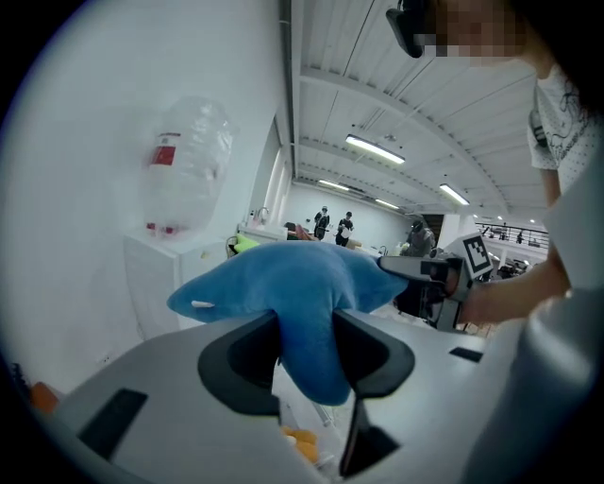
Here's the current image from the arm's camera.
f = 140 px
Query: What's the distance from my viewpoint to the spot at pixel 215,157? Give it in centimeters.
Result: About 38.9 cm
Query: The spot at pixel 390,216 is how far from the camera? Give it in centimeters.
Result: About 489.2 cm
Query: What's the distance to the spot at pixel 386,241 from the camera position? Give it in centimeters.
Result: About 493.5 cm
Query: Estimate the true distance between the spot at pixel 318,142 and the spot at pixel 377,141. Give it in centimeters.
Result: About 135.0 cm
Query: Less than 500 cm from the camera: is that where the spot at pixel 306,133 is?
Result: Yep
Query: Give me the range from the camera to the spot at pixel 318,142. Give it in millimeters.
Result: About 2953 mm
